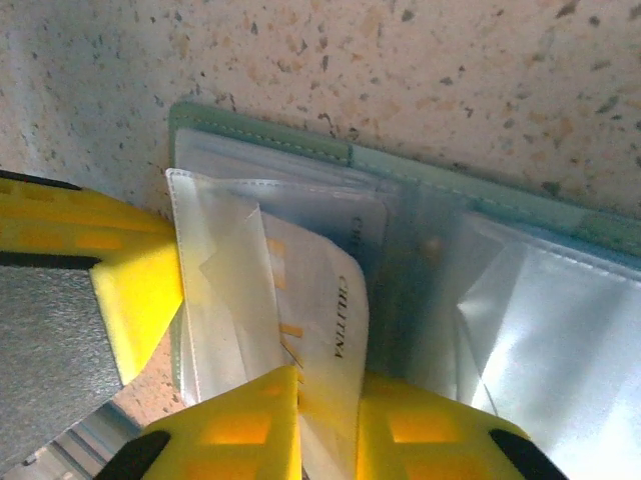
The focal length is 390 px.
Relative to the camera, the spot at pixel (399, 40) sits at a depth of 7.5 centimetres.
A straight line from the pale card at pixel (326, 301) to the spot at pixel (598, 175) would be 5.6 centimetres long.
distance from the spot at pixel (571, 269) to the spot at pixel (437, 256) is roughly 2.4 centimetres
